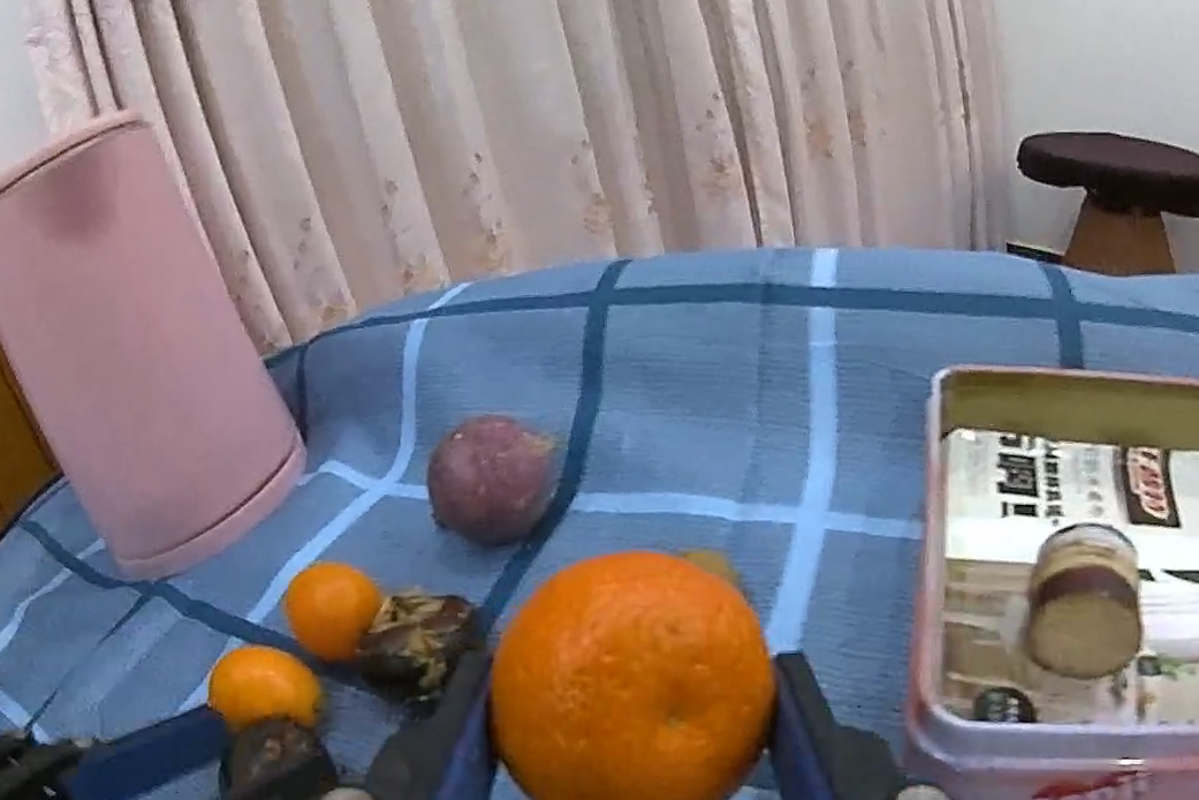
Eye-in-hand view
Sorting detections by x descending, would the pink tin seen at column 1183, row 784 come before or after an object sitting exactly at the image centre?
before
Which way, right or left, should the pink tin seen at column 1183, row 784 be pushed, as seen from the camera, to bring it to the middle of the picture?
left
